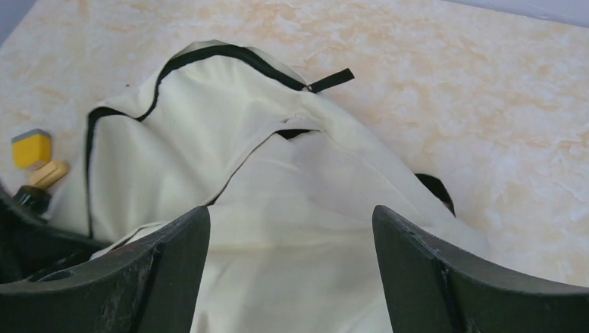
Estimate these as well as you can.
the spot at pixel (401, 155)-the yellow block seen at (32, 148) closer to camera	The spot at pixel (401, 155)
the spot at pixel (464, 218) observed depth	0.364m
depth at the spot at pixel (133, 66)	0.512m
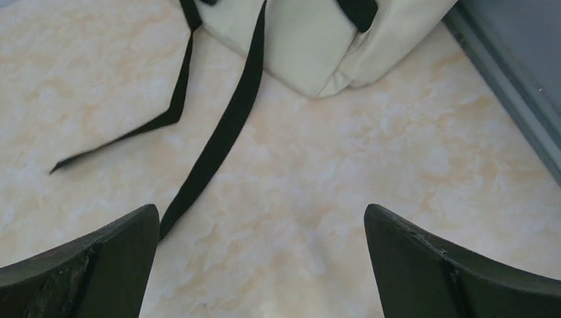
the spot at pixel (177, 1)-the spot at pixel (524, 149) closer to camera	The spot at pixel (524, 149)
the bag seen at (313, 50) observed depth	0.319m
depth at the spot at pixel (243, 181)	0.328m
